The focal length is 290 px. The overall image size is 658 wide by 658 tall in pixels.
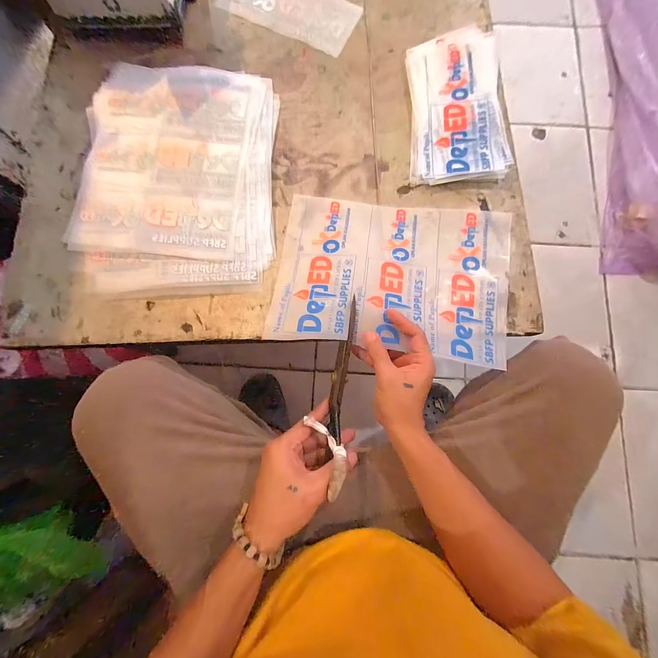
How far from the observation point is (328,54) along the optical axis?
0.504 metres

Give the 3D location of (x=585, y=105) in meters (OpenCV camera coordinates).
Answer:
(0.782, -0.680, 0.881)

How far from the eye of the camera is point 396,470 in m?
0.372

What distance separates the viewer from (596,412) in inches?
13.81

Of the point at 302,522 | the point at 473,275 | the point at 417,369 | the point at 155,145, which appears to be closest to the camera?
the point at 302,522

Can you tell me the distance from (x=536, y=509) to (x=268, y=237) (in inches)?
19.84

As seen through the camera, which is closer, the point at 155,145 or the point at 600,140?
the point at 155,145

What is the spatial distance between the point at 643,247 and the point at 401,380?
0.932m

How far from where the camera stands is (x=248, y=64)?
50.1 cm

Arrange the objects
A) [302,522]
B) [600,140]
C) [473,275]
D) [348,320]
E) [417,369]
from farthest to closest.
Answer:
[600,140], [473,275], [348,320], [417,369], [302,522]

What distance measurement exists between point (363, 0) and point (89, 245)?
2.052ft

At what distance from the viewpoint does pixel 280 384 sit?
737mm

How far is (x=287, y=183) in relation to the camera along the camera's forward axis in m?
0.462

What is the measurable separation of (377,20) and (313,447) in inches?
27.81

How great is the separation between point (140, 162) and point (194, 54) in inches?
9.16

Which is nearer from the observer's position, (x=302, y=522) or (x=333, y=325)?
(x=302, y=522)

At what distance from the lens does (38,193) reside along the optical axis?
1.416 feet

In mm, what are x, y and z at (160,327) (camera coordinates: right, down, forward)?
(-234, -2, 402)

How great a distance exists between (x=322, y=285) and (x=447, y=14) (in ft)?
1.733

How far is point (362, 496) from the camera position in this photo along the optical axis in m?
0.368

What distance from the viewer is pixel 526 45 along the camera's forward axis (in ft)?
3.054

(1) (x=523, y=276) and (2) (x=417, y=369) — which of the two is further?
(1) (x=523, y=276)

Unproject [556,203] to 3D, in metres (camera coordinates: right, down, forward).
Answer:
(0.671, -0.371, 0.853)
